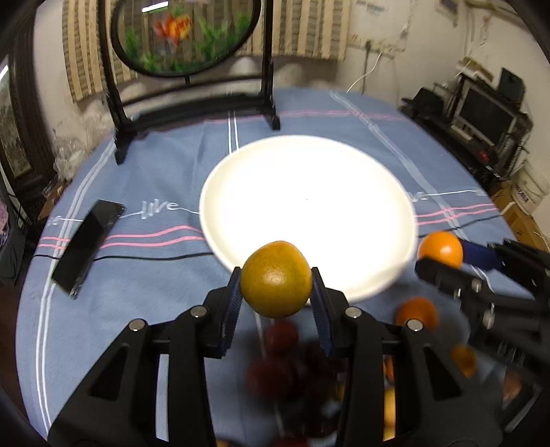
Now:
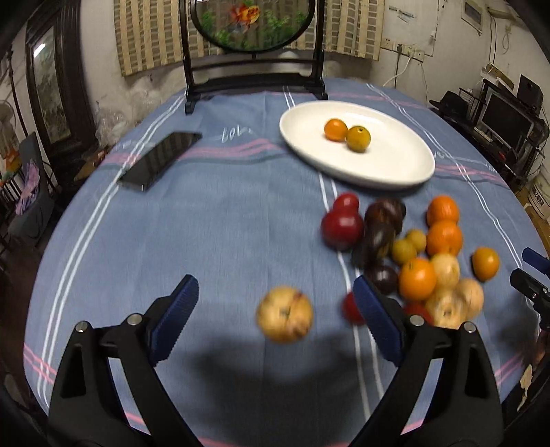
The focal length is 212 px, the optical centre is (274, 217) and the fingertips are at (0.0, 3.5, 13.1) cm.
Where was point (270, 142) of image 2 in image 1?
[191, 226]
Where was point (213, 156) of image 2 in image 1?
[131, 249]
